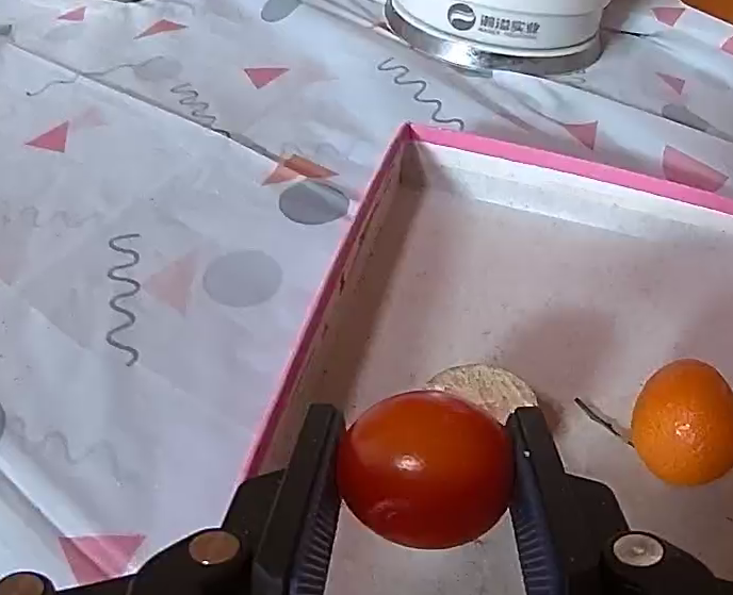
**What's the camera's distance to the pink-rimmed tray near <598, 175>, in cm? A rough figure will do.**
27 cm

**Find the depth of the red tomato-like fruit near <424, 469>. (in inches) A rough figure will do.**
4 in

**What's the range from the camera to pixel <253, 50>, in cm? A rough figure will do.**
38 cm

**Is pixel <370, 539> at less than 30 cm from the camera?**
yes

